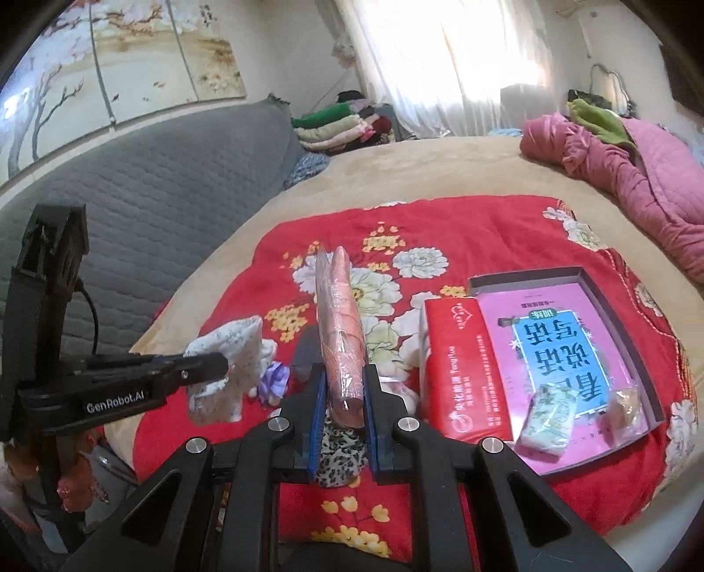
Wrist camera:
<question>Find the distance between point x=197, y=198 and the red tissue pack at x=462, y=365. (in centimetres) Reply in plain English.</question>
<answer>The direct distance between point x=197, y=198 and the red tissue pack at x=462, y=365 works out to 98.9 cm.</answer>
<question>distance from camera to the small floral pack at x=550, y=409 (centimetres)? Reply in plain English.</question>
<answer>The small floral pack at x=550, y=409 has a depth from the camera of 20.1 cm.</answer>
<question>I'd like to know which is nearer the camera: the red tissue pack at x=462, y=365 or the open box at x=507, y=320. Reply in plain English.</question>
<answer>For the red tissue pack at x=462, y=365 versus the open box at x=507, y=320, closer to the camera is the red tissue pack.</answer>
<question>What's the distance from my viewpoint to point x=352, y=150 (centimetres)? Reply in plain English.</question>
<answer>The distance between the lens and point x=352, y=150 is 173.9 cm.</answer>
<question>Along the viewing direction, how far away is point x=392, y=87 (centimetres)? Reply in plain English.</question>
<answer>The camera's distance to point x=392, y=87 comes out to 199.9 cm.</answer>
